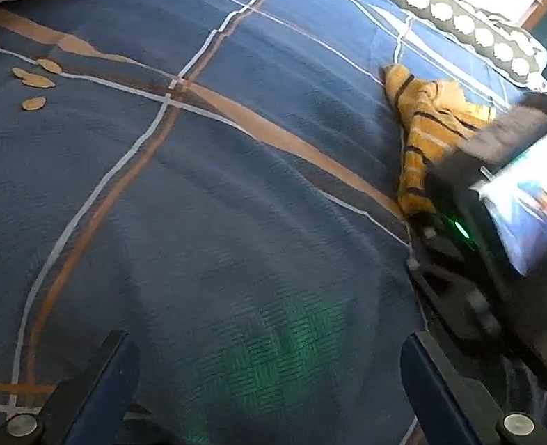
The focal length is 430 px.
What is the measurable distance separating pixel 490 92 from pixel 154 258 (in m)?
0.637

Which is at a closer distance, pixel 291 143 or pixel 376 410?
pixel 376 410

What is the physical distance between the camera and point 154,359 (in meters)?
0.150

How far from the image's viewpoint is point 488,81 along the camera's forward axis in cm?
64.0

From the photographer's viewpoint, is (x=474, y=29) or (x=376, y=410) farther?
(x=474, y=29)

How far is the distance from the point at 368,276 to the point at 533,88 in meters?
0.785

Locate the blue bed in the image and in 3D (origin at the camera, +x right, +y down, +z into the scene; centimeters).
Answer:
(108, 189), at (-7.2, -1.5, 17.6)

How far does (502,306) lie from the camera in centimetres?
16.5

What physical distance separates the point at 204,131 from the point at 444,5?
2.074 feet

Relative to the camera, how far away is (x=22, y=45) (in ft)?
0.713

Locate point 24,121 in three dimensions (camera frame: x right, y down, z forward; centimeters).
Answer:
(-12.1, -4.9, 17.9)

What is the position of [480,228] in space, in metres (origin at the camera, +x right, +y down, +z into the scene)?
(0.080, 0.002, 0.151)

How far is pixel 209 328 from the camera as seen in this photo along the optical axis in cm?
16.3

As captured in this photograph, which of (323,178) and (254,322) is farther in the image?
(323,178)

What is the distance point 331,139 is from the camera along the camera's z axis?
301 millimetres

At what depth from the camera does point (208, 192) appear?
0.676 ft

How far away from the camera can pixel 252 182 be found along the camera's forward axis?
229mm

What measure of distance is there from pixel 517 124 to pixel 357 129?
0.581 feet
